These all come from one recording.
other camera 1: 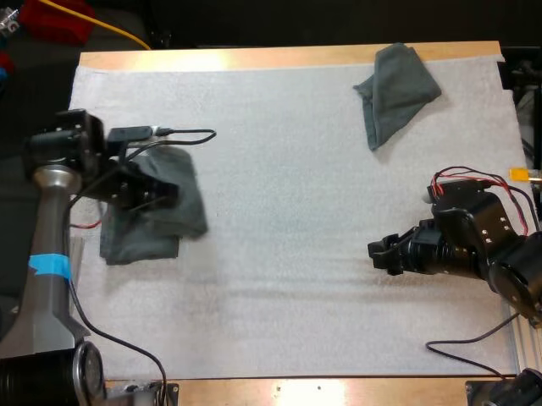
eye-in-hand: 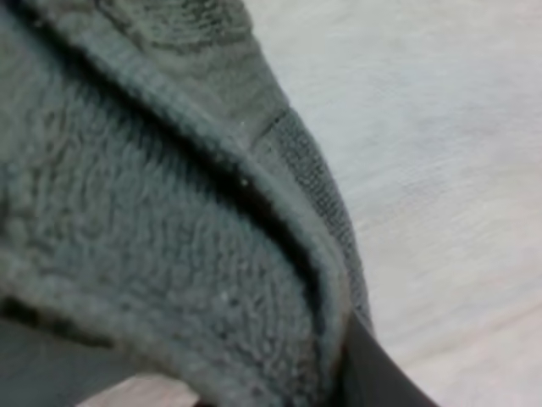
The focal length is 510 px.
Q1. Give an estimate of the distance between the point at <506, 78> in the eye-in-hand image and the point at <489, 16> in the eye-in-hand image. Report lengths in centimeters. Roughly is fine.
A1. ~4 cm

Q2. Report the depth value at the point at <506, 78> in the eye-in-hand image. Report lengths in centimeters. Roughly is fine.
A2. ~35 cm

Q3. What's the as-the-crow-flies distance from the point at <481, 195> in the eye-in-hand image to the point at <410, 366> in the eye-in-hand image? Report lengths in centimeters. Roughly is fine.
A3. ~12 cm

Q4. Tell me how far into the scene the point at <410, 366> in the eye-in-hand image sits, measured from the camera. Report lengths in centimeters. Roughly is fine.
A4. ~34 cm

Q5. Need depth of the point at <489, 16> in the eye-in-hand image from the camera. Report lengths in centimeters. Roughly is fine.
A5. ~34 cm

